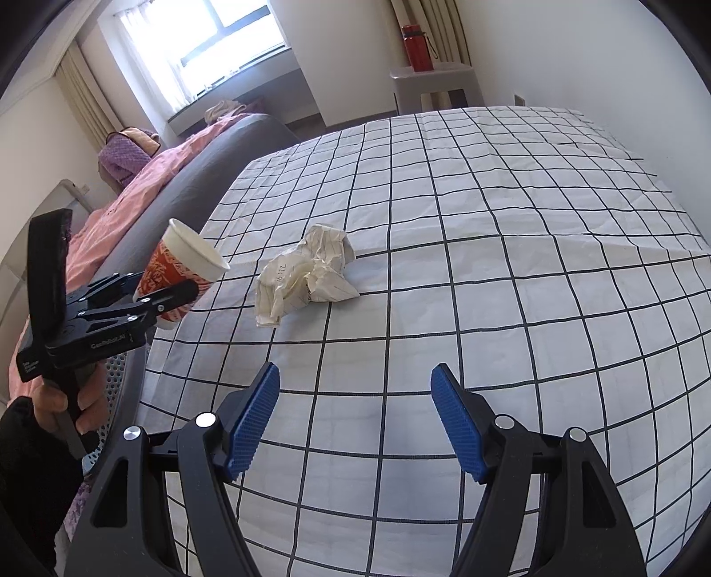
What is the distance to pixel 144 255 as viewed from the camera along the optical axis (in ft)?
1.527

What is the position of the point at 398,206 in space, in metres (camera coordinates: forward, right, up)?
(0.257, 0.042, 0.090)

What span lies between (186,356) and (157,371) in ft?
0.162

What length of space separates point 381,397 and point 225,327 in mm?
162

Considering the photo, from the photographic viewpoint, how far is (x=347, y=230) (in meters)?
0.263

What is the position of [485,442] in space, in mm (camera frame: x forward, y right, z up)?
(67, 39, -43)

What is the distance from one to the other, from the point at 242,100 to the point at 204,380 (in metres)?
2.502

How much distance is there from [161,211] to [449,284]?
0.681 m

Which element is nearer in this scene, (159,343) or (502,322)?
(502,322)

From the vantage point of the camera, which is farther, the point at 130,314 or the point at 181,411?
the point at 181,411

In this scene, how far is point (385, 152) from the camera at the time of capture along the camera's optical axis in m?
0.344

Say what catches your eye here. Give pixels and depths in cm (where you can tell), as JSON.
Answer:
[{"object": "pink blanket", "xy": [133, 199], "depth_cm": 54.4}, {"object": "grey stool", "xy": [433, 84], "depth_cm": 63.2}, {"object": "red bottle", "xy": [417, 42]}]

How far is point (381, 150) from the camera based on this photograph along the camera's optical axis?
0.352 m

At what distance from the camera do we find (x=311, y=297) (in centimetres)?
19.2

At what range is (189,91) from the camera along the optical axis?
1.759 m

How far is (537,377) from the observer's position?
132 millimetres

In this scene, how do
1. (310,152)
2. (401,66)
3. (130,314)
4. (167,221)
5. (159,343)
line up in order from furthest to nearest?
1. (401,66)
2. (167,221)
3. (310,152)
4. (159,343)
5. (130,314)

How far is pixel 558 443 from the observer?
62 mm
